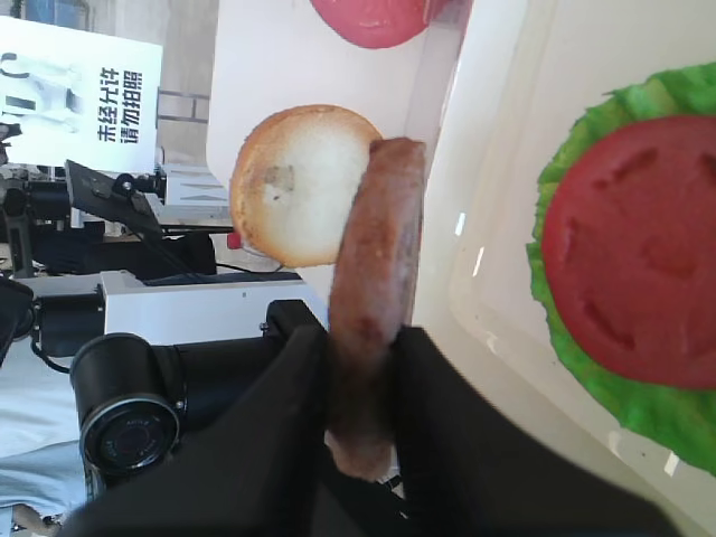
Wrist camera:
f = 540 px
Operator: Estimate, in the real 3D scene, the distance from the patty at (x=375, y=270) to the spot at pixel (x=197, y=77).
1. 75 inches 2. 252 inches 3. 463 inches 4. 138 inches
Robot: 4. 138 inches
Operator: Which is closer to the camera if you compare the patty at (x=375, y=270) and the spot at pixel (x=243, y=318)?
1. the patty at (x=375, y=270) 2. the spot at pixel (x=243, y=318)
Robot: 1. the patty at (x=375, y=270)
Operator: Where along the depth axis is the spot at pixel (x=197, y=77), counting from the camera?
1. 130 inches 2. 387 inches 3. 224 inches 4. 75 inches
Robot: 1. 130 inches
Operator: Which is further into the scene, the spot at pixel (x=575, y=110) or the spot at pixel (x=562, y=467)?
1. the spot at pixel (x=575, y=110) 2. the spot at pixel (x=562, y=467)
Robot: 1. the spot at pixel (x=575, y=110)
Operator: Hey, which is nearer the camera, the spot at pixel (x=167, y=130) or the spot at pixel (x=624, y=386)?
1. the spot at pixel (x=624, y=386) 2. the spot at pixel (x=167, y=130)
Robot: 1. the spot at pixel (x=624, y=386)
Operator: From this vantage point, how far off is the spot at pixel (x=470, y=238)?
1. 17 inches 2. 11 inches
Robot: 2. 11 inches
